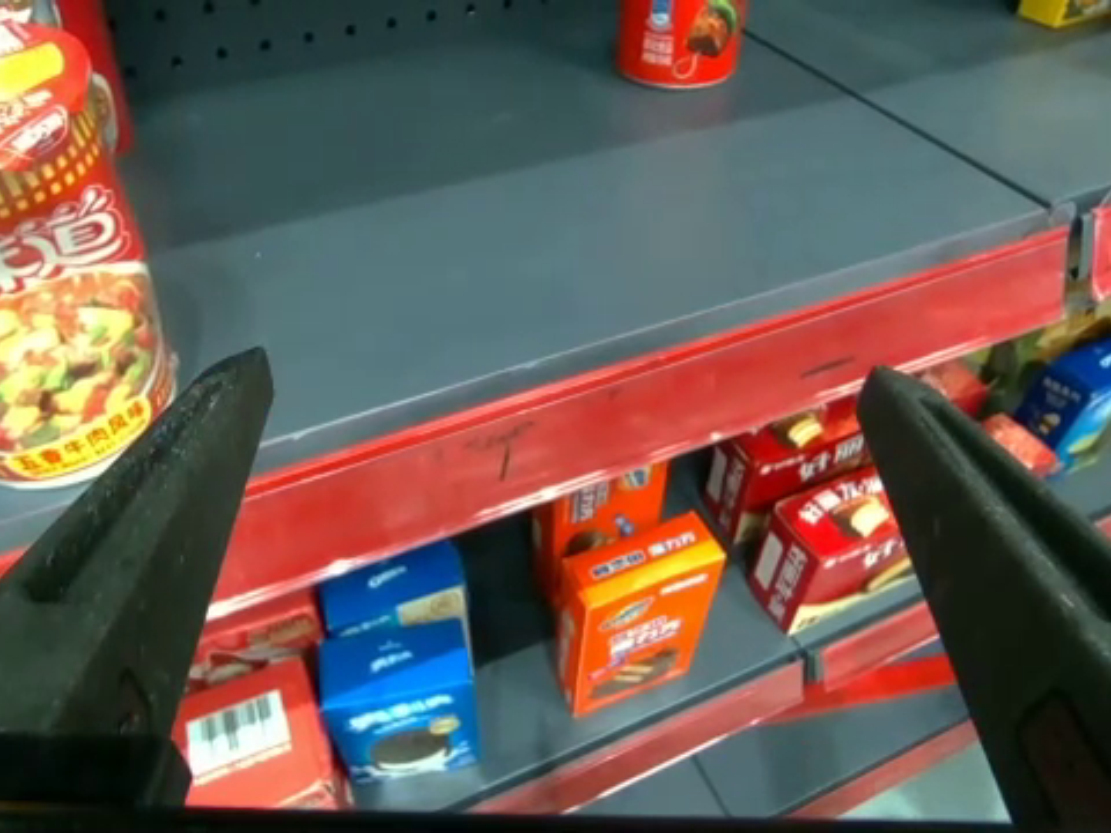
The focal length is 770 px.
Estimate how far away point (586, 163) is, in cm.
35.9
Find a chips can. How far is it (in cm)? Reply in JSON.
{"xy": [702, 49], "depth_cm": 39.2}
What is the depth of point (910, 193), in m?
0.34
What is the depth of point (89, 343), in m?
0.22
